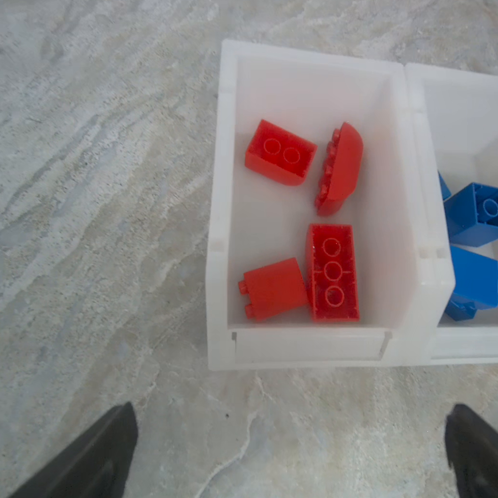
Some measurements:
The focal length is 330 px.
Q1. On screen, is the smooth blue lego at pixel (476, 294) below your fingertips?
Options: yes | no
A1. no

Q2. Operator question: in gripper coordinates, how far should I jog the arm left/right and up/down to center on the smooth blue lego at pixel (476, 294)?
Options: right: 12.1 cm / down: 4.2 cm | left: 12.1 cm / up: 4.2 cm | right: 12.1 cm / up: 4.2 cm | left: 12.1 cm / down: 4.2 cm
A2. right: 12.1 cm / down: 4.2 cm

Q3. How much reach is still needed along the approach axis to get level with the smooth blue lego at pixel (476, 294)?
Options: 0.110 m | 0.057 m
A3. 0.110 m

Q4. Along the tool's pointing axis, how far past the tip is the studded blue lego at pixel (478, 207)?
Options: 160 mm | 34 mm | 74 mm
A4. 160 mm

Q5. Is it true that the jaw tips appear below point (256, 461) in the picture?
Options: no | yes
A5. no

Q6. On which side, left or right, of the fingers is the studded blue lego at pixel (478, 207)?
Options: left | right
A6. right

